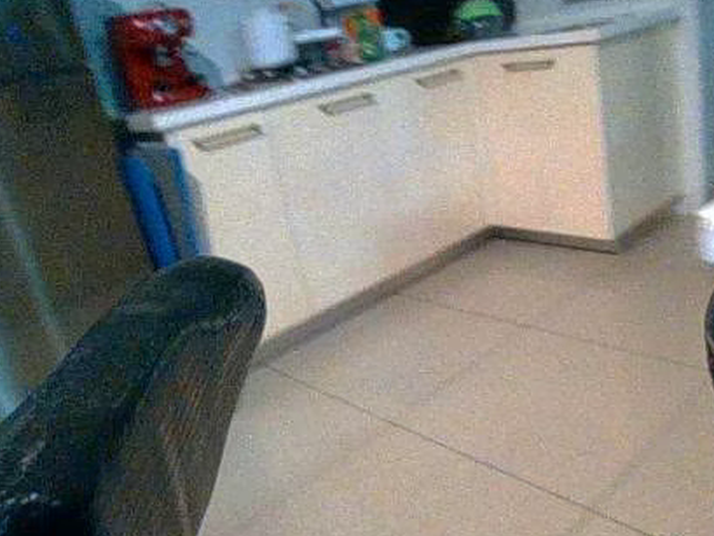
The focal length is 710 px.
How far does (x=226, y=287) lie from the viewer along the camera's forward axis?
88 millimetres

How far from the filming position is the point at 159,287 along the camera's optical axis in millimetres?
85

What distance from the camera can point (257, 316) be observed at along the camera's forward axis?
10.2cm

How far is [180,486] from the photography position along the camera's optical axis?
3.03 inches

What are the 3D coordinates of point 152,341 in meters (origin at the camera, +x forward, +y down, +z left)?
(0.073, 0.007, 0.020)

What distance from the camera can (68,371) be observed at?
0.07m

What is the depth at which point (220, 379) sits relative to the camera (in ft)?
0.29

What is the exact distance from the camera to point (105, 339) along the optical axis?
0.248 feet

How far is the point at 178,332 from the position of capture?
0.248ft

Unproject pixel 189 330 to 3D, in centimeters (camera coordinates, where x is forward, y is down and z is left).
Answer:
(7.7, 0.7, 1.7)

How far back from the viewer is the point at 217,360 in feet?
0.28
